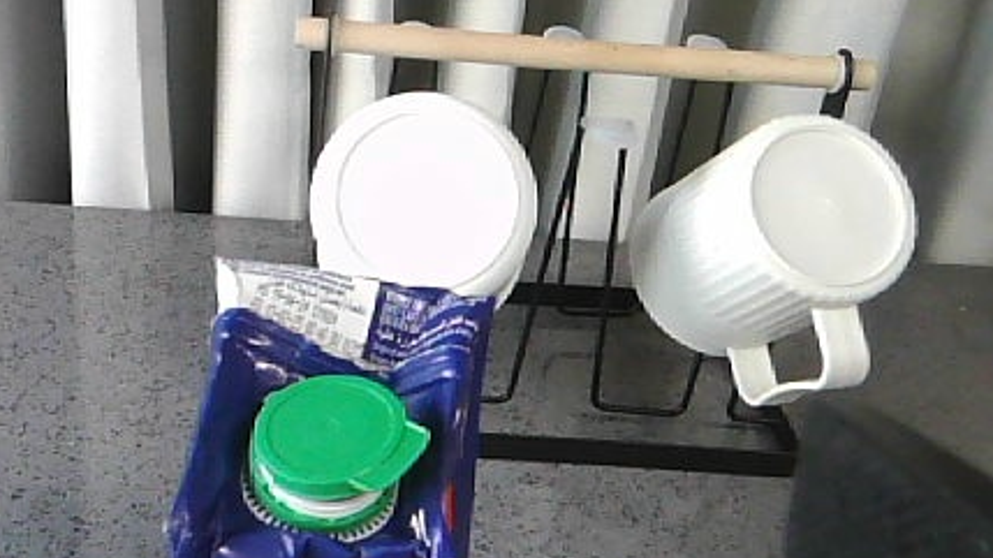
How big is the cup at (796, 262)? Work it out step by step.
True size ~ 11.3 cm
Opposite edges: (679, 341), (908, 188)
Size in pixels = sqrt((908 - 679)**2 + (341 - 188)**2) = 275 px
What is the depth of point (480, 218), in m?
0.416
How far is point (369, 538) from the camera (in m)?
0.216
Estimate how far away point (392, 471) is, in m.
0.211
